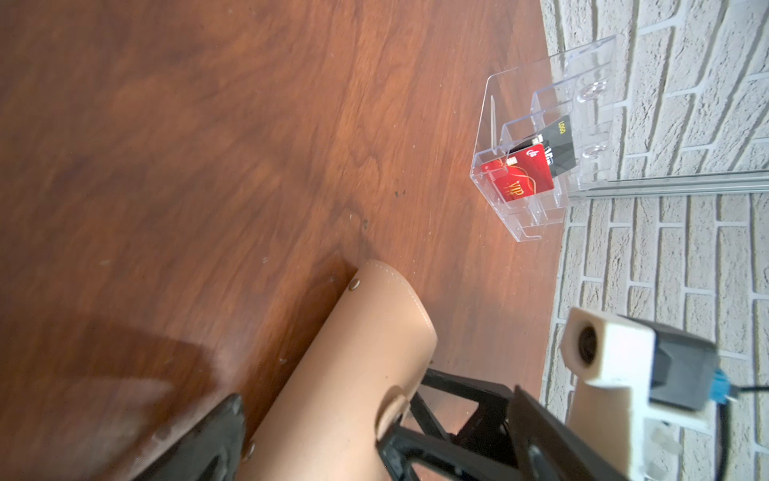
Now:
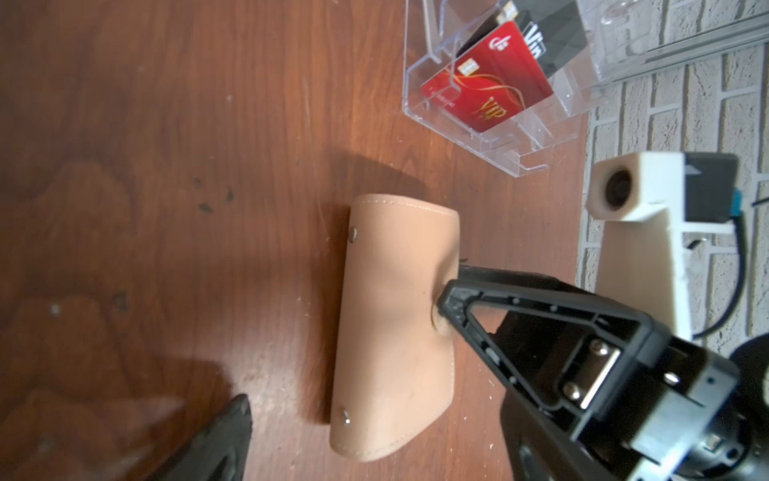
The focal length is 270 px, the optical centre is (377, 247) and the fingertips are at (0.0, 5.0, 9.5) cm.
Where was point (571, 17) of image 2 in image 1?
[568, 149]
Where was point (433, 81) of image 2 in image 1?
[489, 163]
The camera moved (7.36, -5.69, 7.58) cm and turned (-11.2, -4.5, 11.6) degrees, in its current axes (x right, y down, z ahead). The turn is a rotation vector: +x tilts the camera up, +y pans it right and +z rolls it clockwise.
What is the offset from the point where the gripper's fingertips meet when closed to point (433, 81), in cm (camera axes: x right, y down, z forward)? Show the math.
Same point in image 1: (489, 163)
Lens distortion: small
Without the rotation = (489, 163) rotated by (11.2, 4.5, -11.6) degrees = (499, 69)
Parallax in x = 499 - 433 = 66 px
Pixels from centre = 499 - 377 = 122 px
Depth = (focal length * move right - pixels from centre * move ahead) / parallax = (270 * 7.36 - 122 * 7.58) / 66 = (1987.2 - 924.76) / 66 = 1062.44 / 66 = 16.1 cm
Right of the camera ~ 3.3 cm
Down from the camera ~ -9.3 cm
Offset = (right, down, depth) - fingertips = (3.3, -9.3, 16.1) - (0.0, 5.0, 9.5) = (3.3, -14.3, 6.6) cm
Would the fingertips close on that exact spot? no
